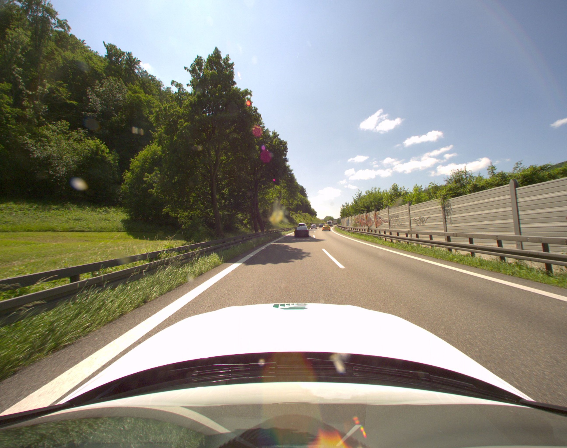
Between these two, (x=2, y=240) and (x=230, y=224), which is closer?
(x=2, y=240)

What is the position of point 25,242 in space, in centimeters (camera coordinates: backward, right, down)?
(-1656, -2045, 156)

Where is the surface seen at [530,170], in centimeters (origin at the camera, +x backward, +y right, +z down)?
(-1088, 1248, -266)

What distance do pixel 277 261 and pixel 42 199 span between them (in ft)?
151

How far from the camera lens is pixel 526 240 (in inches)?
263

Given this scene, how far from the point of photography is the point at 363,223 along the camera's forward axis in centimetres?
3078

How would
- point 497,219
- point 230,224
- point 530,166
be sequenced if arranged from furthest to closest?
point 230,224 → point 530,166 → point 497,219

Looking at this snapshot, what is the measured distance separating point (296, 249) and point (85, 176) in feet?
123

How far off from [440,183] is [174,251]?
17.9 metres

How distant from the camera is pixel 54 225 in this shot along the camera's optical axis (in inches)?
841

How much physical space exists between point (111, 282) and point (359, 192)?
41401 mm

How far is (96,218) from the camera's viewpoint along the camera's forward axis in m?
26.3

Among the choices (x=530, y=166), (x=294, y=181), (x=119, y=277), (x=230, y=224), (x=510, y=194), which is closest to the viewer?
(x=119, y=277)

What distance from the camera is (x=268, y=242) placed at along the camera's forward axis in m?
19.2

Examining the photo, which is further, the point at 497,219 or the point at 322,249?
the point at 322,249

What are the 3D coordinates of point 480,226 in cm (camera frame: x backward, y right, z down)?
(-1020, 928, 17)

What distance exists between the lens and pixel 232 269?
737cm

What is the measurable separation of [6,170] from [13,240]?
18.8m

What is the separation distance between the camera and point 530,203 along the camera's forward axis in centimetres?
797

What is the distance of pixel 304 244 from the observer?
1646 cm

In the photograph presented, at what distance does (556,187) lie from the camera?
7169mm

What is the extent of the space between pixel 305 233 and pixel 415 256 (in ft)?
51.4

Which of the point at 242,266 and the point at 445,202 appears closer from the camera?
the point at 242,266
